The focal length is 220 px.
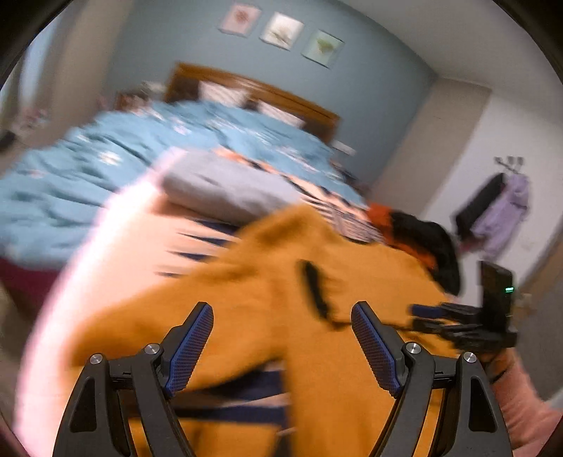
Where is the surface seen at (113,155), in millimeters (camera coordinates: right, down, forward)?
(-538, -289, 488)

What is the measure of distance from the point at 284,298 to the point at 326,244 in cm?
14.9

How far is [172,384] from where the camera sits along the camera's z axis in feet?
0.195

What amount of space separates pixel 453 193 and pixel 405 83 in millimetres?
1465

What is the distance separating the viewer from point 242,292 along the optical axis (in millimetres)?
238

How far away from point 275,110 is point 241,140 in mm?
1072

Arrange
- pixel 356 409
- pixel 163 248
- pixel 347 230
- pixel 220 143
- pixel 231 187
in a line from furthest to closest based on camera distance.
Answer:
pixel 220 143
pixel 347 230
pixel 231 187
pixel 163 248
pixel 356 409

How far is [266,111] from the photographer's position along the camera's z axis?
5.706 feet

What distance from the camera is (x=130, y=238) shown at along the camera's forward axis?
0.234 m

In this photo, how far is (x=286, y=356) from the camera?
185 mm

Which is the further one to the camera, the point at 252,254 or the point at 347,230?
the point at 347,230

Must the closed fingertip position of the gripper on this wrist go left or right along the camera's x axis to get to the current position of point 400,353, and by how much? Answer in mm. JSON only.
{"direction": "right", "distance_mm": 41}

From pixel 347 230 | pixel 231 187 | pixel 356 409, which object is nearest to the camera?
pixel 356 409

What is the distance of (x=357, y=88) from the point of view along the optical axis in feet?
5.843

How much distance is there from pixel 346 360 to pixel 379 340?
0.164 metres

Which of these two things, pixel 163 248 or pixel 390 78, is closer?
pixel 163 248

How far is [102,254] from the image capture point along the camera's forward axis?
197 mm

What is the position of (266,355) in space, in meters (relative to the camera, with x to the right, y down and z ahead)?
(-0.015, 0.101, 0.181)

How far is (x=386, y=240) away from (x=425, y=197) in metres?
1.760

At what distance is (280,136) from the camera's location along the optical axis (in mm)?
1499

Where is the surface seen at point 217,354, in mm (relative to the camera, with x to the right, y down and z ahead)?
(-55, 92, 161)

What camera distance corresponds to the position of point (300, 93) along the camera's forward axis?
1814 millimetres

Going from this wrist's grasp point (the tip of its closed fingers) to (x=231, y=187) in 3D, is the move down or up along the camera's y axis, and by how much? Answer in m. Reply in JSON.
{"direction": "up", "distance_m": 0.126}

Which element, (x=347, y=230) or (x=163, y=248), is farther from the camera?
(x=347, y=230)

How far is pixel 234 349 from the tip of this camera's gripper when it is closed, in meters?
0.078

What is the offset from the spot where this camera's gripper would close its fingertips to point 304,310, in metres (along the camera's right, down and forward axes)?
(0.025, 0.036, 0.099)

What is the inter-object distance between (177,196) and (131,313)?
20.3 cm
